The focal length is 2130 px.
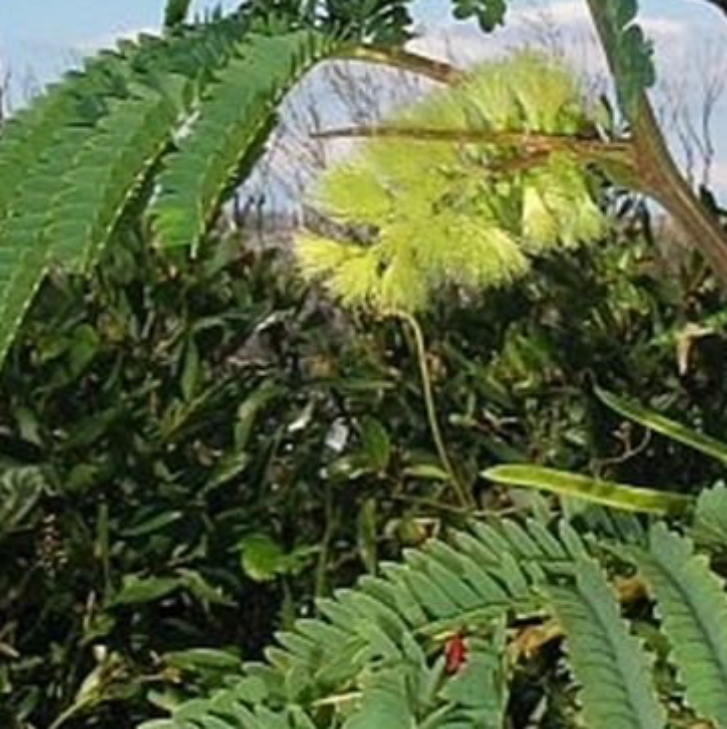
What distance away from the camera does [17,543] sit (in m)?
1.68

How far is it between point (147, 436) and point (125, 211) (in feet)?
3.06

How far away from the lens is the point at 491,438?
5.70ft

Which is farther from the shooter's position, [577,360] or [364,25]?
[577,360]

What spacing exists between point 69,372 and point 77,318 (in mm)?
103

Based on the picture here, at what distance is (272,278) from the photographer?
85.9 inches

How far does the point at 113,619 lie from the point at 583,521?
2.90ft

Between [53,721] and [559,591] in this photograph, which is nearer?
[559,591]

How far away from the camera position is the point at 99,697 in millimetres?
1497

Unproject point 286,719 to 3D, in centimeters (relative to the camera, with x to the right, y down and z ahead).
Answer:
(-3, 12, 76)

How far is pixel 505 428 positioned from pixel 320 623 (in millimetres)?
1091

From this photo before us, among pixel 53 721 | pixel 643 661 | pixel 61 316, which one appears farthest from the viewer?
pixel 61 316

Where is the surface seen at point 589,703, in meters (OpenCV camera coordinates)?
(0.07, 0.11, 0.69)

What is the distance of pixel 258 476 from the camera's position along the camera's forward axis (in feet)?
5.89

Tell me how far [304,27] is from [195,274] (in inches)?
44.5

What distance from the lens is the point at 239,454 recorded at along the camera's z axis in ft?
5.80

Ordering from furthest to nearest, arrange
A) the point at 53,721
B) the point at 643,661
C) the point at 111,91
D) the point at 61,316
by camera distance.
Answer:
the point at 61,316, the point at 53,721, the point at 111,91, the point at 643,661

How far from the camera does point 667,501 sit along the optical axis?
0.79 meters

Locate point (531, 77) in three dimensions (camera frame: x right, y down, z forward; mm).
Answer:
(69, -118, 866)

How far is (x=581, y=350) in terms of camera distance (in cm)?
183

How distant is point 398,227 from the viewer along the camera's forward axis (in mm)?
935

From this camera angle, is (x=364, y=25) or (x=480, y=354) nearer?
(x=364, y=25)

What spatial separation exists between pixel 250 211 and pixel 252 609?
2.16 ft
